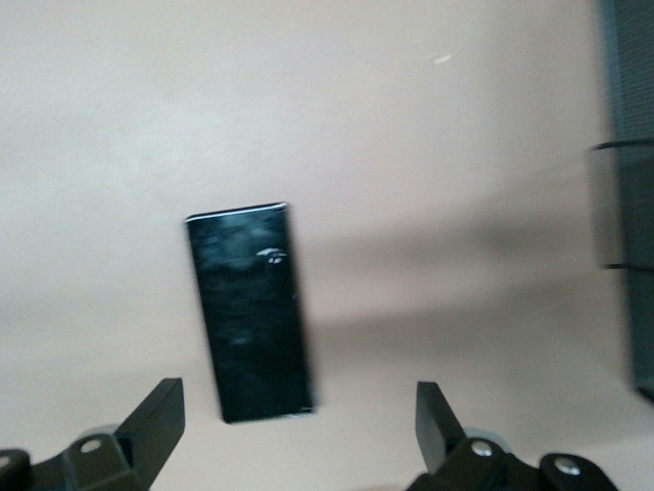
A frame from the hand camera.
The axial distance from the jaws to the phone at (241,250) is 126 millimeters.
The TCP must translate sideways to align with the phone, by 51 millimeters left.
